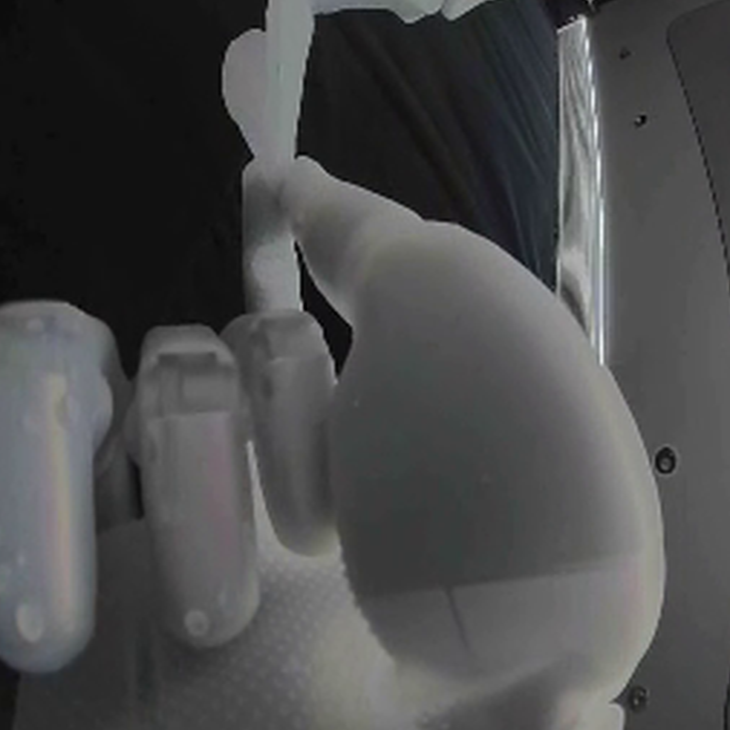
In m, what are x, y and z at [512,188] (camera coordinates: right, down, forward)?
(0.577, -0.530, 1.372)

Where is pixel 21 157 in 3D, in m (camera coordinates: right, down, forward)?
(-0.426, -0.189, 0.331)

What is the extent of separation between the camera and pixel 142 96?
43.9 cm

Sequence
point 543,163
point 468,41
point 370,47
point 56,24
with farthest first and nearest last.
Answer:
point 543,163
point 468,41
point 370,47
point 56,24

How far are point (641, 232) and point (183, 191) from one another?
5.787 feet

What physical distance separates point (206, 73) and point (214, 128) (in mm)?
79

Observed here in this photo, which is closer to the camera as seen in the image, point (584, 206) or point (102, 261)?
point (102, 261)

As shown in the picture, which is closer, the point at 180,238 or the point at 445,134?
the point at 180,238

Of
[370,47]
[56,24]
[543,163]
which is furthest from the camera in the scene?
[543,163]

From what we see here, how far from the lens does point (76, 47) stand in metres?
0.359

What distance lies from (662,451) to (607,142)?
1309 millimetres

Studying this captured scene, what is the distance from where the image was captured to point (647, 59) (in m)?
1.559

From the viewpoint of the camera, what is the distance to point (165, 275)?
0.481 meters

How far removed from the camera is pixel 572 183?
5.825ft

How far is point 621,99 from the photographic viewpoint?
1650 mm

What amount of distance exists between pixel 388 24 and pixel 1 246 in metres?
0.965

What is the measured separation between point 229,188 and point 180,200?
85mm

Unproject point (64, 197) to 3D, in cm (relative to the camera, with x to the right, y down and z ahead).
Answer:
(-37.8, -15.6, 37.6)

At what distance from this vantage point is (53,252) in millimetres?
372

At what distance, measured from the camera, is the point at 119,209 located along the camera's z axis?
0.430m

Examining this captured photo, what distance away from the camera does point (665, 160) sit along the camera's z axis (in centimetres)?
138.9

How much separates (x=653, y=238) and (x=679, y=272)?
0.627 ft

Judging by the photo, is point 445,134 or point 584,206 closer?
point 445,134
